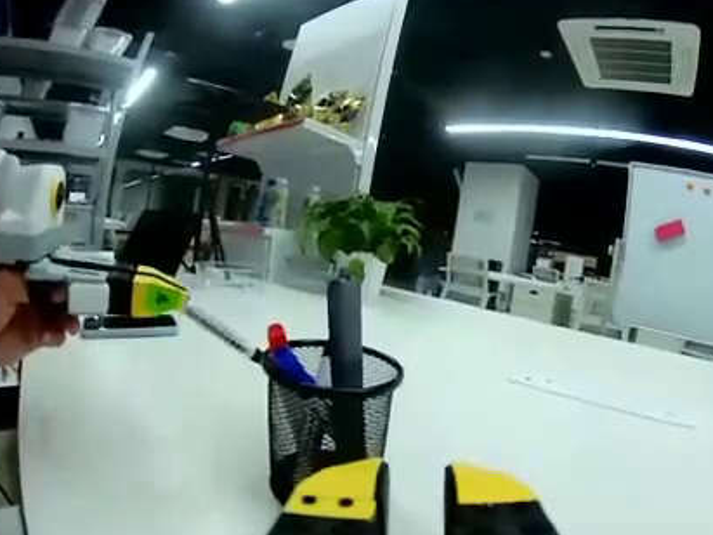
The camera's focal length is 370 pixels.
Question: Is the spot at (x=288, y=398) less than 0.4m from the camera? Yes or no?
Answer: yes

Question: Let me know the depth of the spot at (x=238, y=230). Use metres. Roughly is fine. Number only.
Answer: 1.2

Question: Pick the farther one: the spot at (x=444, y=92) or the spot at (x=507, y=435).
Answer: spot at (x=444, y=92)

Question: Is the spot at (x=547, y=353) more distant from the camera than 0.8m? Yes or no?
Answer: no

